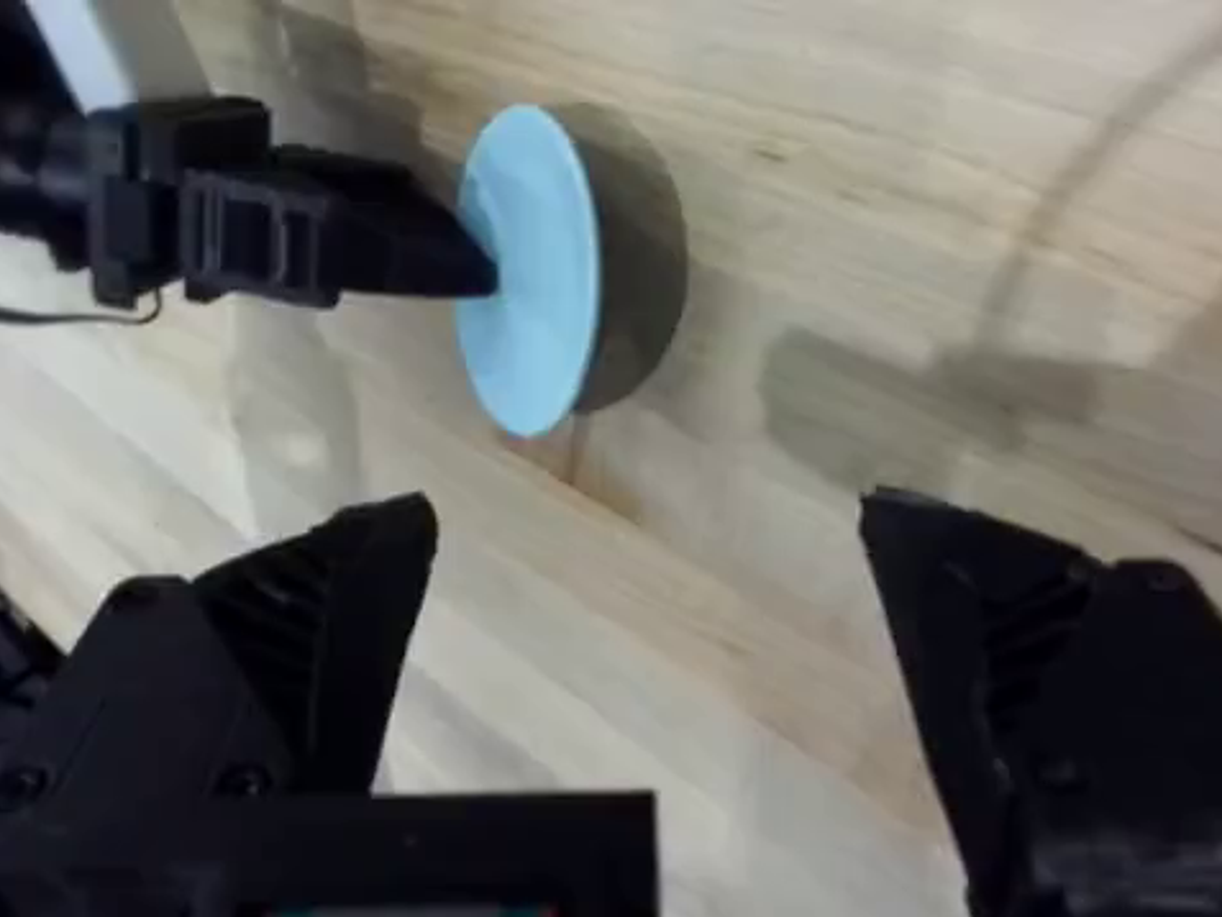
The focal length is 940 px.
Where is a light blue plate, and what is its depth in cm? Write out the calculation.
Position in the image: (523, 190)
Endpoints: (525, 436), (533, 109)
Apparent size = √((533 − 525)² + (436 − 109)²) = 327 px
Real size ≈ 11.5 cm
Distance = focal length × real size / apparent size = 940 × 11.5 / 327 = 33.1 cm
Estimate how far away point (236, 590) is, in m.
0.157
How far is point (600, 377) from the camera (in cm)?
35.5
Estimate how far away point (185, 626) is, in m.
0.144
